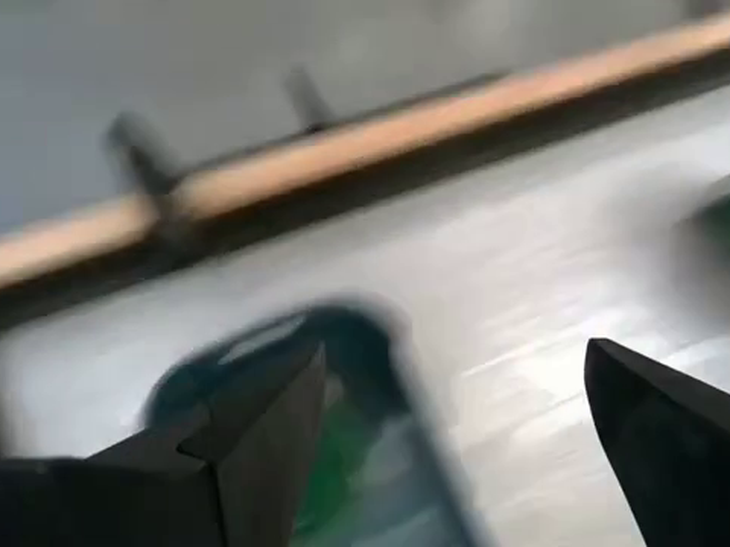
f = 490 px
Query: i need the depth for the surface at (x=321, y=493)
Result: About 23.8 cm.
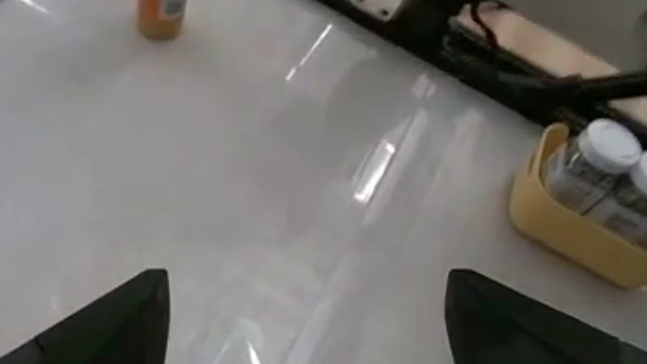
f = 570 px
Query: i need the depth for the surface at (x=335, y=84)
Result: About 58.0 cm.
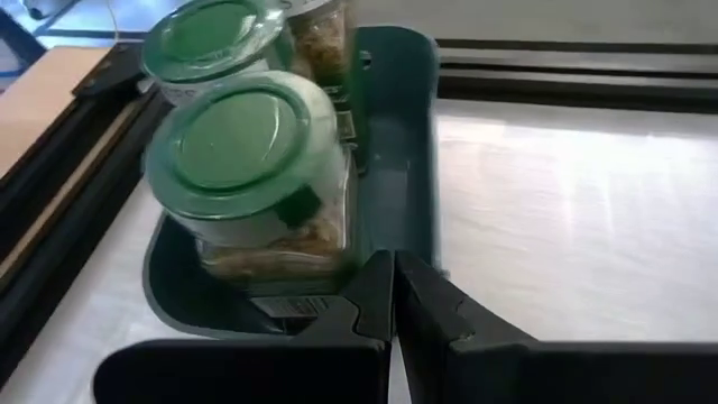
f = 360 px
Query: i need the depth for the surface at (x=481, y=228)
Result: About 18.3 cm.
